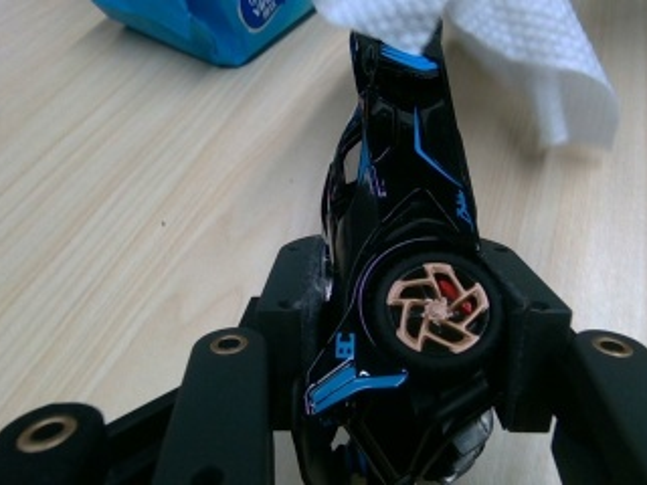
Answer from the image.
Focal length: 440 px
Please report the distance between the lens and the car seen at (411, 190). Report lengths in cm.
8.8
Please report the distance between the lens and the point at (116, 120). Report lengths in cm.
23.3
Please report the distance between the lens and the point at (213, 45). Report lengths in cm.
22.9
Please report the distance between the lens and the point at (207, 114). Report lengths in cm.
22.3
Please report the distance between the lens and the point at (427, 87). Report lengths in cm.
9.5
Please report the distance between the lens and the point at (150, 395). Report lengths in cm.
14.0
